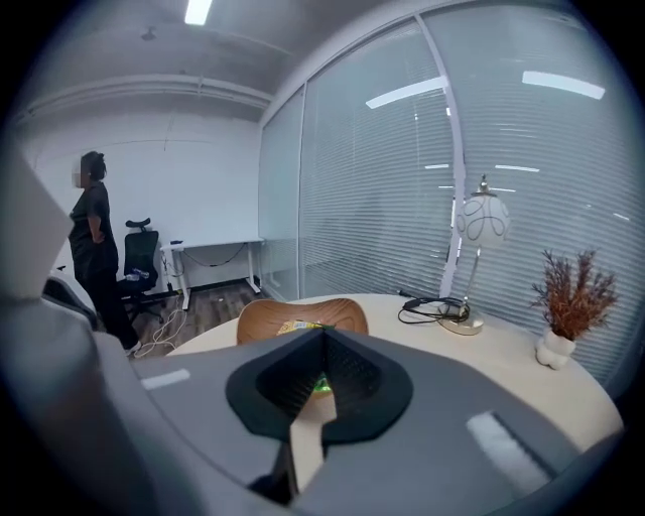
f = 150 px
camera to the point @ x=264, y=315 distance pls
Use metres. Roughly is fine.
0.3
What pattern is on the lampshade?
The pale lampshade has dark, curving lines on it.
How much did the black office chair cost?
I can't tell the chair's price from the photo.
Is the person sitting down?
No, they're standing.
